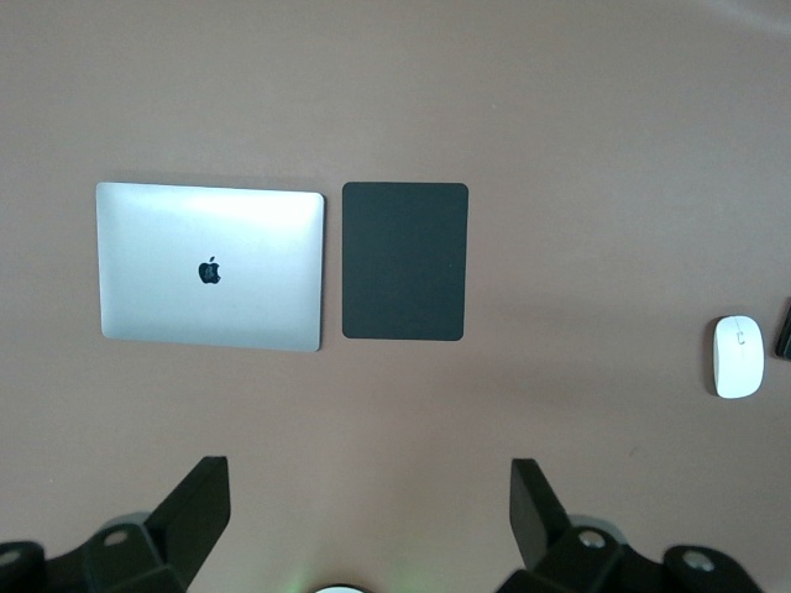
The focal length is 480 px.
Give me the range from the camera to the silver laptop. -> 636 mm.
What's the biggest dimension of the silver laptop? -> 302 mm.
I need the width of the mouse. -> 62 mm.
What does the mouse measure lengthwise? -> 110 mm.
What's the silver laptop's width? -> 209 mm.
